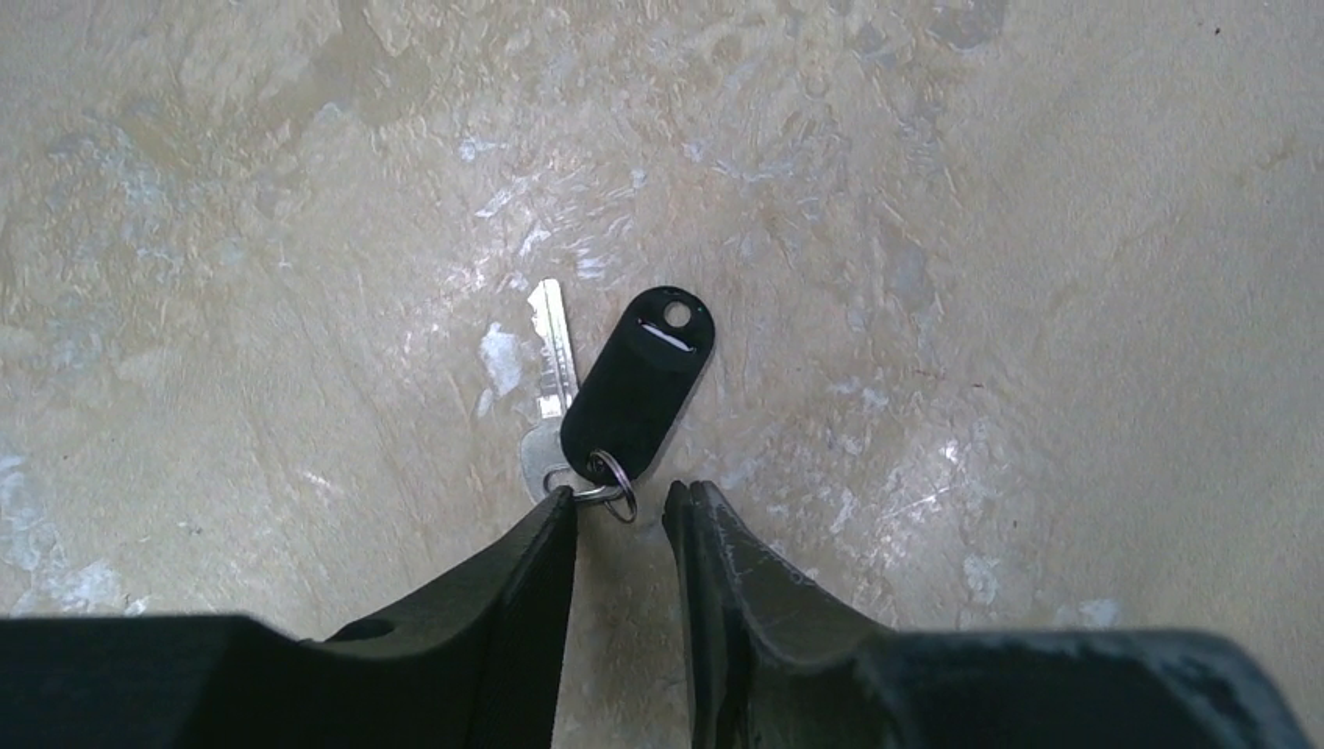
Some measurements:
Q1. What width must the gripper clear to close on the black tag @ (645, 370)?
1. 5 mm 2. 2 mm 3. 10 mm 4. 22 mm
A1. 4

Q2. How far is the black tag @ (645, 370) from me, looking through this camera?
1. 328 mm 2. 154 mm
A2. 2

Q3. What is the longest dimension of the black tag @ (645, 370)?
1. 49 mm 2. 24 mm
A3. 1

